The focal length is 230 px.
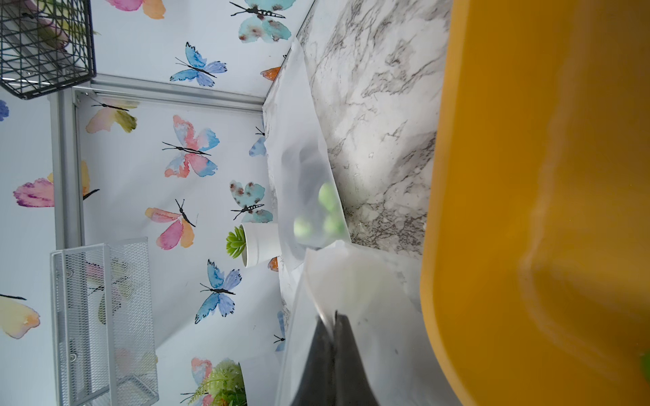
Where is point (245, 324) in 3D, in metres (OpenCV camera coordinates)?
(-0.214, 0.301, 0.595)

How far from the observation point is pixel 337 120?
29.8 cm

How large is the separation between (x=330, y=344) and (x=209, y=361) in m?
0.637

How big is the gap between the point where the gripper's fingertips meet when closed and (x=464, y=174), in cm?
9.0

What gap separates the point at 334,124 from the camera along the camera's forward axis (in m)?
0.304

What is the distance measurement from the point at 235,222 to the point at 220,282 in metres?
0.147

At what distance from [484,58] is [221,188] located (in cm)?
60.7

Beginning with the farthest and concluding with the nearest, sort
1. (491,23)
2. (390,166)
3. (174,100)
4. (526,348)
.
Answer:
(174,100) → (390,166) → (526,348) → (491,23)

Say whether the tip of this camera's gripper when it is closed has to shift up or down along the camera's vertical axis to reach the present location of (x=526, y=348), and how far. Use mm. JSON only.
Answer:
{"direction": "down", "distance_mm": 18}

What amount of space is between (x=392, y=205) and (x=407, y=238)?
0.106 feet

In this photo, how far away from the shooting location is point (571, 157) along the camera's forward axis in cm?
11.3

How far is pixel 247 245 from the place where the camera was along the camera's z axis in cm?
45.1

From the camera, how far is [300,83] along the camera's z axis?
36.7 cm

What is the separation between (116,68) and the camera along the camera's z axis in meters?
0.462

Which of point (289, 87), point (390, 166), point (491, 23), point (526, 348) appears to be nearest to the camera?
point (491, 23)

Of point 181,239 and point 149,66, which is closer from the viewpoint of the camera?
point 149,66

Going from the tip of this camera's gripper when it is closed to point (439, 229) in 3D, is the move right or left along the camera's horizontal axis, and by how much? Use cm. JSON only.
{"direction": "right", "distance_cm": 5.2}

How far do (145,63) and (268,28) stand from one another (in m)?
0.268

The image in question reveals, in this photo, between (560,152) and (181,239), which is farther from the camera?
(181,239)

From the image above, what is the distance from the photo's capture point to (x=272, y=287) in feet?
2.091

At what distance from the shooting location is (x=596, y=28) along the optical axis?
4.04 inches

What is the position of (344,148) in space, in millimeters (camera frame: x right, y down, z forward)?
(22, -63, 287)

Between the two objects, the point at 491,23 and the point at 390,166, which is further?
the point at 390,166

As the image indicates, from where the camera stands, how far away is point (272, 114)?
0.531m

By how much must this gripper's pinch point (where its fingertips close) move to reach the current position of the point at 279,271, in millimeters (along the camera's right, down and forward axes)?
(-118, 112, 472)

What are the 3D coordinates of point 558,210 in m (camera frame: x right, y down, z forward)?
(0.121, 0.004, 0.119)
